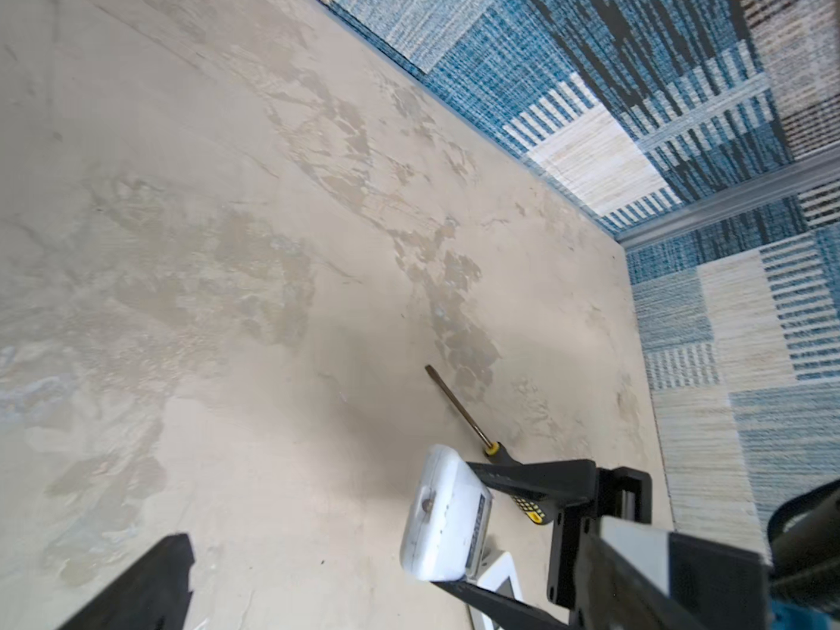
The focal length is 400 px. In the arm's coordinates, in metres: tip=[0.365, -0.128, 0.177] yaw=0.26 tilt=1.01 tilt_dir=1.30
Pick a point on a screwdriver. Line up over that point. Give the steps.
Screwdriver: pixel (459, 412)
Going straight down, the gripper lands at: (183, 522)
Error right in the image ~ 0.225 m
Error up in the image ~ 0.076 m
Image right, in the arm's axes = (cos(yaw), sin(yaw)) = (cos(0.26), sin(0.26)) = (0.966, 0.257)
Image up, in the arm's axes = (-sin(yaw), cos(yaw)) = (-0.257, 0.966)
Move = error right * image right + error up * image up = 0.225 * (0.966, 0.257) + 0.076 * (-0.257, 0.966) = (0.198, 0.131) m
Target = tip + move = (0.365, -0.128) + (0.198, 0.131) = (0.563, 0.003) m
Length of the move = sqrt(0.198**2 + 0.131**2) = 0.237 m
Lined up before moving (within 0.02 m)? 0.237 >= 0.02, so no
